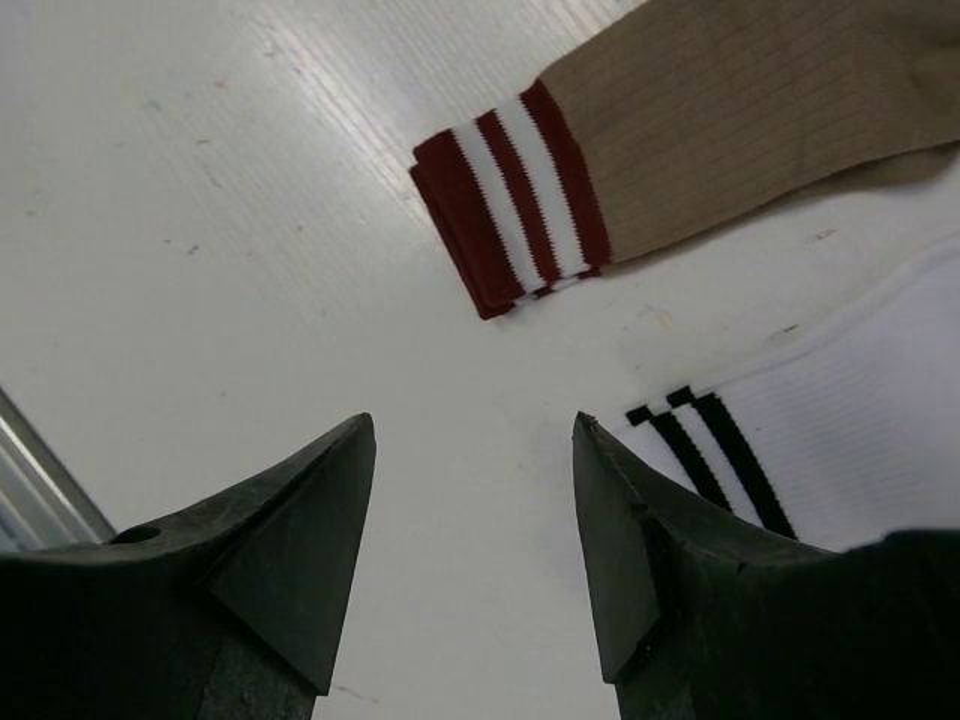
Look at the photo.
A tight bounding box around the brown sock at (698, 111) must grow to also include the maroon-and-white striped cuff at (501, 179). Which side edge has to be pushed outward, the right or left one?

Left.

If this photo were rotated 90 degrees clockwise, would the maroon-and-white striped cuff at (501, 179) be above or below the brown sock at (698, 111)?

Above.

